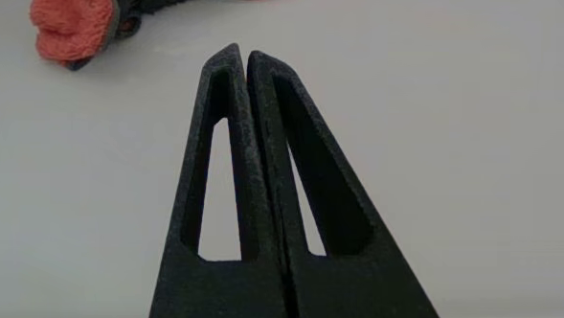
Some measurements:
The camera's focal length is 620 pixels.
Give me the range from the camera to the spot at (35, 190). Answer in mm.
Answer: 267
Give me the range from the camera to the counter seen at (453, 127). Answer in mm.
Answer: 300
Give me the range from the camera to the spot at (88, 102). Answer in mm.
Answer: 286
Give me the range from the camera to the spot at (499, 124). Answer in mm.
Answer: 303
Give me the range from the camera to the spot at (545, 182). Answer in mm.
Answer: 294
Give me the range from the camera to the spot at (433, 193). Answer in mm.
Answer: 286
